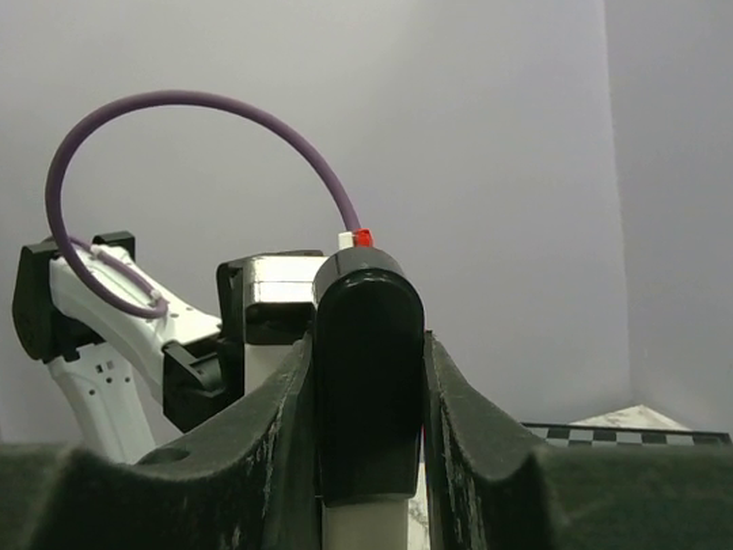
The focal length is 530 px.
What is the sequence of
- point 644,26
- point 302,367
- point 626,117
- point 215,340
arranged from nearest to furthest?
point 302,367 < point 215,340 < point 644,26 < point 626,117

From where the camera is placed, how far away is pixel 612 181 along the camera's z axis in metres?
0.927

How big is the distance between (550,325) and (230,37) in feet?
2.277

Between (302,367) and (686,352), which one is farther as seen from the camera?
(686,352)

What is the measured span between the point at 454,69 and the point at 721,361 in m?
0.613

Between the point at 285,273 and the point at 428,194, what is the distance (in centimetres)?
66.0

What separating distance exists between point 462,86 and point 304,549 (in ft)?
2.750

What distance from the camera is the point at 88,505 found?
4.0cm

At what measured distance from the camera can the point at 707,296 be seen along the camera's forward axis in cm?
78.7

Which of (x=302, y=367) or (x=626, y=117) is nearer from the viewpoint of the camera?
(x=302, y=367)

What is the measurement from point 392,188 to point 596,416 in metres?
0.556

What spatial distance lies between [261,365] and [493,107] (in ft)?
2.431

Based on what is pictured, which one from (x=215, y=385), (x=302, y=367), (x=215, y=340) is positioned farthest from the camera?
(x=215, y=340)

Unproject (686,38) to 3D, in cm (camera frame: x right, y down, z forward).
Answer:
(46.7, -34.6, 75.4)

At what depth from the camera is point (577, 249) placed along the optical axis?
3.047ft

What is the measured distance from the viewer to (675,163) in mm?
808

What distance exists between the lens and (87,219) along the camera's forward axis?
76.0cm

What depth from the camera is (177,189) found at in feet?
2.555

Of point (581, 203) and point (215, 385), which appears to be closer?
point (215, 385)

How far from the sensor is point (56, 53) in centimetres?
72.6

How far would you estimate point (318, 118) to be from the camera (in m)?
0.808

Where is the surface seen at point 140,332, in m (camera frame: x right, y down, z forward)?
(-0.169, 0.043, 0.406)

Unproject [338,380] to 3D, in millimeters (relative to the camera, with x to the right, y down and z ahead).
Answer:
(-7, 26, 130)
